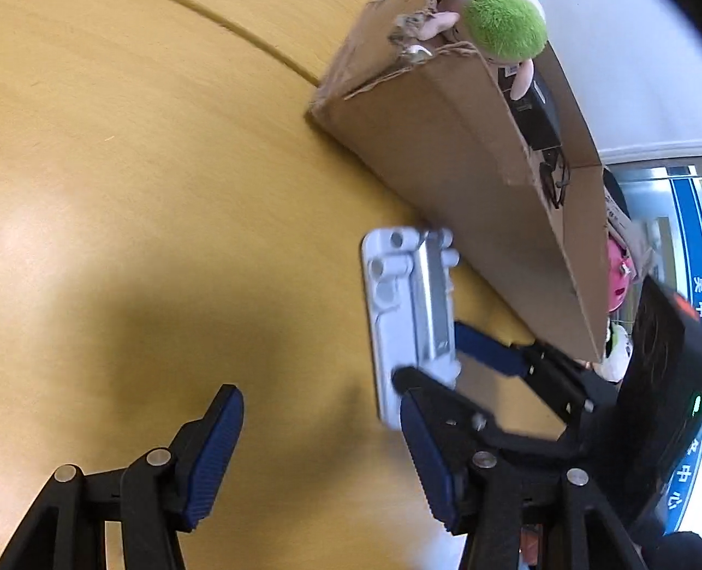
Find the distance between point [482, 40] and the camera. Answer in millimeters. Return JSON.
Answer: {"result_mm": 177}
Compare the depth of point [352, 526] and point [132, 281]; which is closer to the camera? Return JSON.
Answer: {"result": "point [132, 281]"}
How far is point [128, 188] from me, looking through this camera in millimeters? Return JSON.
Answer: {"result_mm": 107}
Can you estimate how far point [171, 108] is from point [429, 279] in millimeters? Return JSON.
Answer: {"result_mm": 153}
